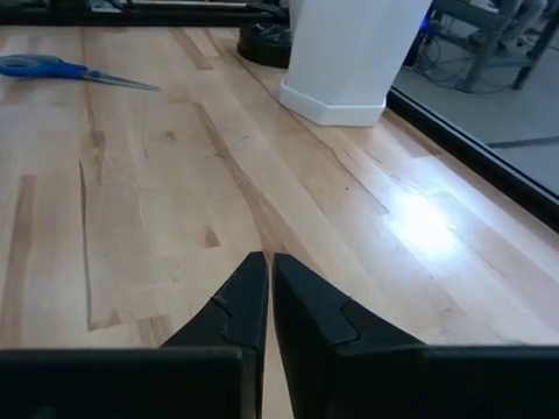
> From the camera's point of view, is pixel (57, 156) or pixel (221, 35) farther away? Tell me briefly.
Looks like pixel (221, 35).
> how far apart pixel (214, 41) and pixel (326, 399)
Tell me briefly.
About 0.620 metres, straight-line.
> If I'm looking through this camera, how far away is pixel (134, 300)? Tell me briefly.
About 0.208 metres from the camera.
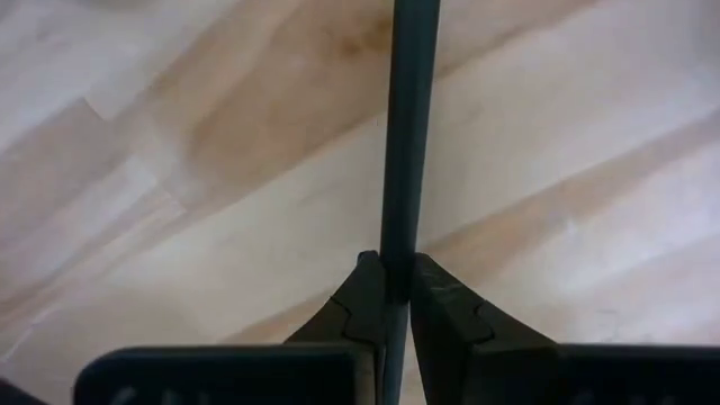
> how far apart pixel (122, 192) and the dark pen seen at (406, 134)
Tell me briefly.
About 0.083 metres, straight-line.
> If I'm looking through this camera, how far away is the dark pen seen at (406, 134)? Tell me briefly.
About 0.090 metres from the camera.
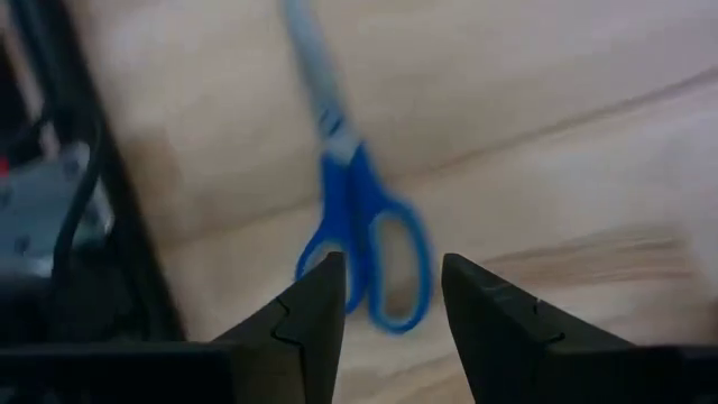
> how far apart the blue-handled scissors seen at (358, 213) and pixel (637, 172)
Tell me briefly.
About 0.136 metres, straight-line.
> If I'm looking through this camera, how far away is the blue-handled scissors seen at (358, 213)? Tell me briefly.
About 0.188 metres from the camera.
